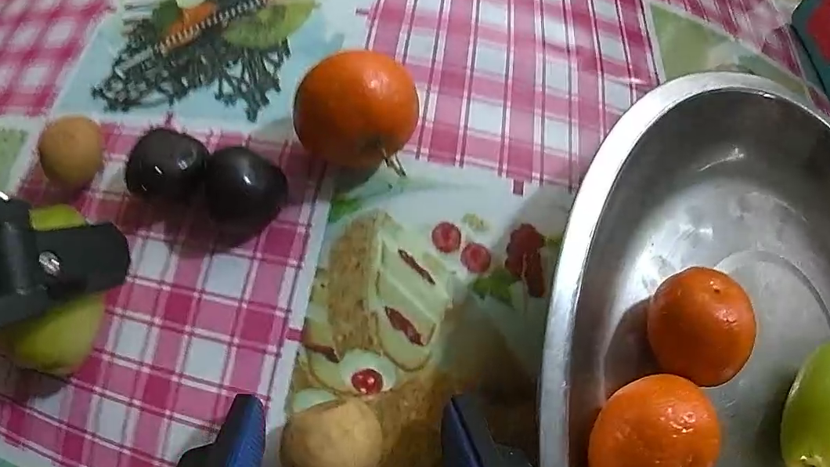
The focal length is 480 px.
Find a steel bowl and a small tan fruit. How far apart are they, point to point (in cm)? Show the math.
Steel bowl: pixel (742, 153), depth ~ 13.8 cm
Small tan fruit: pixel (331, 447), depth ~ 11.0 cm
Gap in the image plane ~ 18.5 cm
Depth gap = 13.8 - 11.0 = 2.8 cm
Total distance = sqrt(gap in the image plane**2 + depth gap**2) = sqrt(18.5**2 + 2.8**2) = 18.7 cm
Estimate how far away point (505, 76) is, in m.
0.158
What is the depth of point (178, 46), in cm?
16.8
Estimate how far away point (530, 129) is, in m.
0.153
